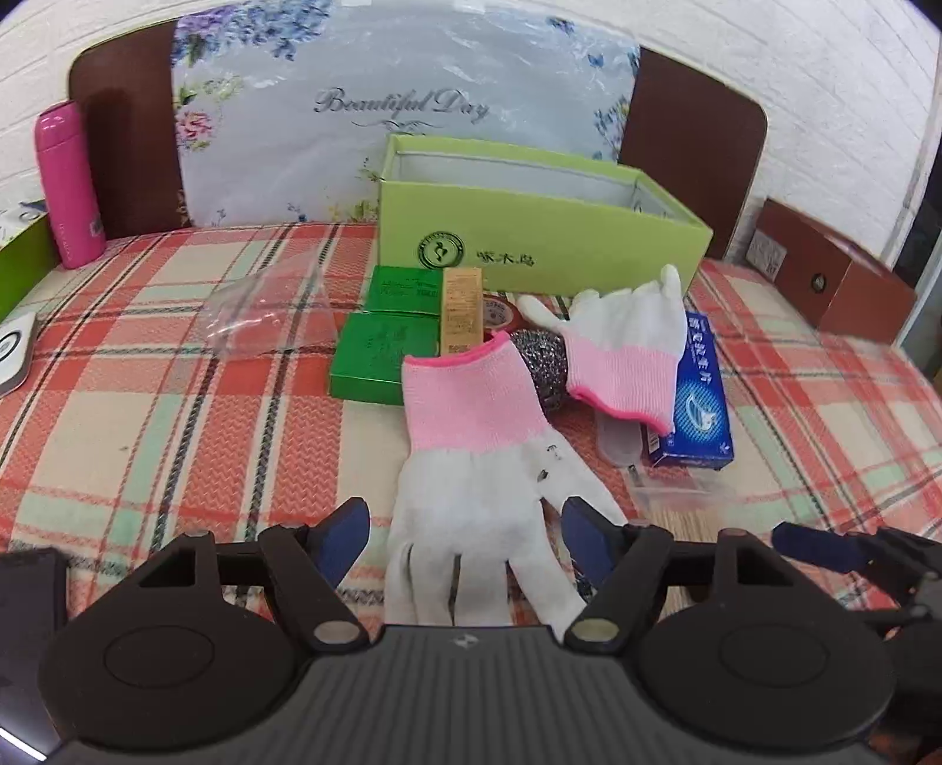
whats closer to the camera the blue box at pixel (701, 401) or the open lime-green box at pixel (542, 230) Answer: blue box
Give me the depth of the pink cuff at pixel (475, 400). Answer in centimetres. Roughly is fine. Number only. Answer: 22
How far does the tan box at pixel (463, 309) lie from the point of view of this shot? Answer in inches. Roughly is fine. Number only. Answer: 10
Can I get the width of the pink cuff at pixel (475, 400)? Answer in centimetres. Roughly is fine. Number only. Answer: 7
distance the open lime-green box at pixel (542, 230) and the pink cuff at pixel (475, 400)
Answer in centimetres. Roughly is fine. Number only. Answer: 16
